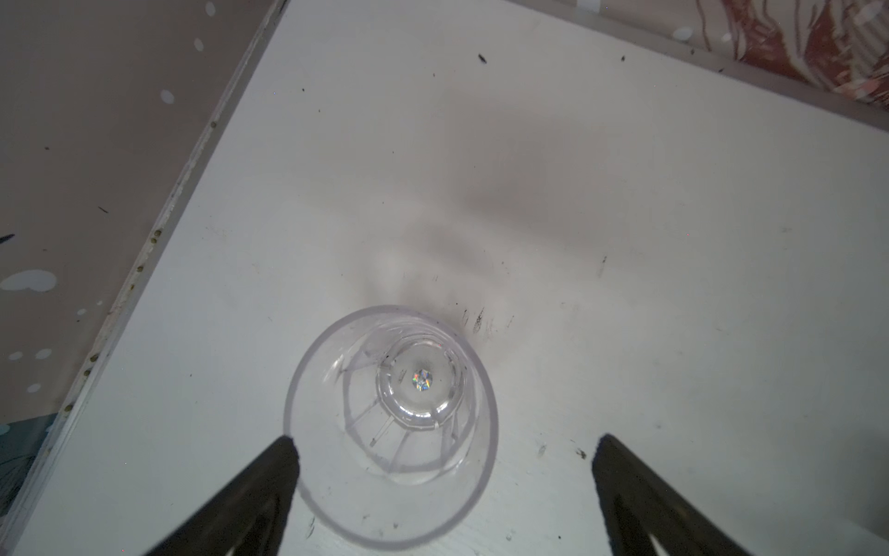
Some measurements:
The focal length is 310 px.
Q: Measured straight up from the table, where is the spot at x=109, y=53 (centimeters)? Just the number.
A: 3.5
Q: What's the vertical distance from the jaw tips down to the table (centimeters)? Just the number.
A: 11.3
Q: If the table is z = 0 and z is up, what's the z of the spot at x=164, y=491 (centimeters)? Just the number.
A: 0.0
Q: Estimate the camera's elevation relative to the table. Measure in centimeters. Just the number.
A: 21.3
